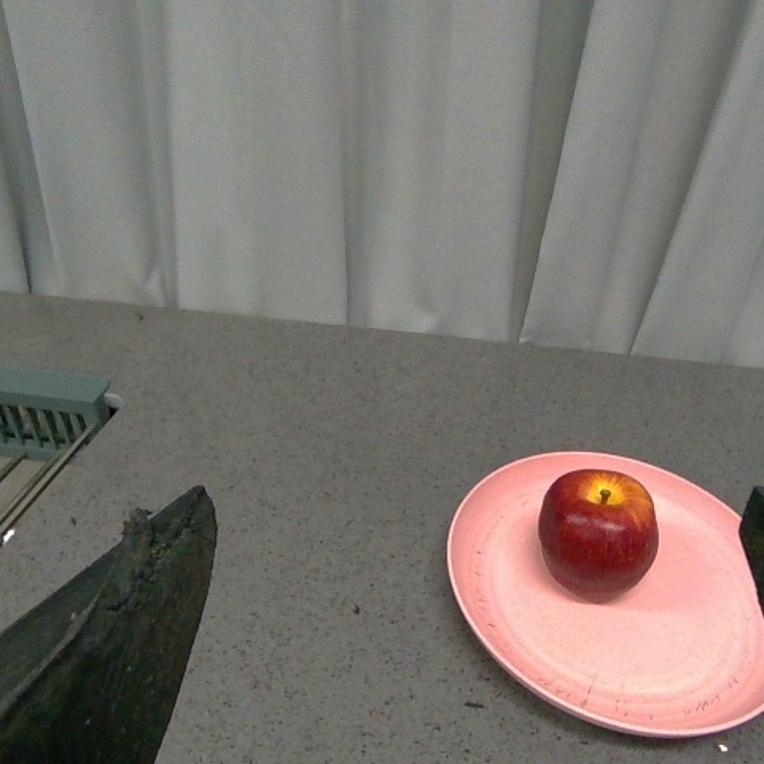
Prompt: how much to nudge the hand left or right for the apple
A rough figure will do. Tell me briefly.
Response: Roughly 10 centimetres to the right.

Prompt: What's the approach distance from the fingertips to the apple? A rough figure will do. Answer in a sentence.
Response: That'd be 22 centimetres.

